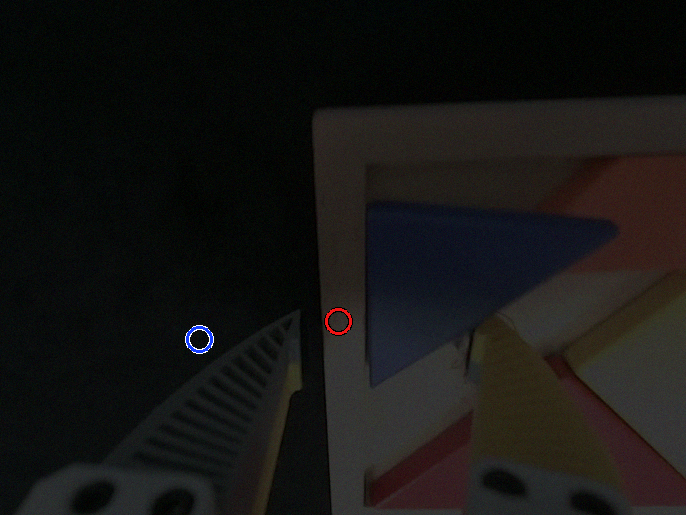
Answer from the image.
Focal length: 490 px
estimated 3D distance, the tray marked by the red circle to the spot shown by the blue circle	3.7 centimeters.
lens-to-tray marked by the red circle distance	11.5 centimeters.
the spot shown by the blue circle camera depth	12.5 centimeters.
